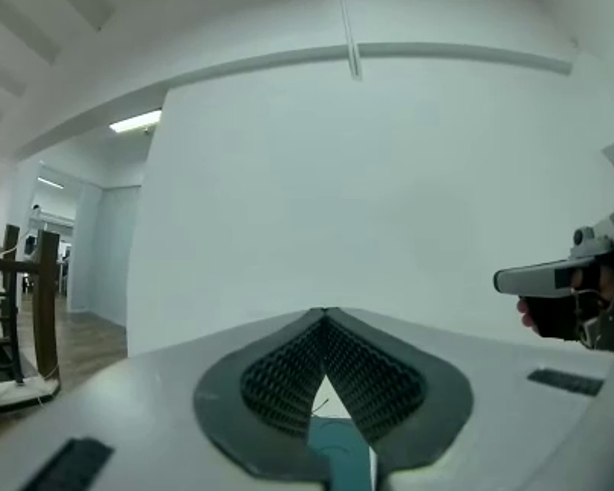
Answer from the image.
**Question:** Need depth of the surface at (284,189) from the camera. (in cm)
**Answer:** 82.6 cm, roughly.

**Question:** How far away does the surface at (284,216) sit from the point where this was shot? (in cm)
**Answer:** About 81.9 cm.

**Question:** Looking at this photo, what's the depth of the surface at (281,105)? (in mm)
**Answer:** About 862 mm.

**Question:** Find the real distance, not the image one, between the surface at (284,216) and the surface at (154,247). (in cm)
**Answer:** I'd say 61.5 cm.

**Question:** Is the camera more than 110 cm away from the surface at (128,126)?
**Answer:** yes

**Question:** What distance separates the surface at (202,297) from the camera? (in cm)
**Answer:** Roughly 86.0 cm from the viewpoint.

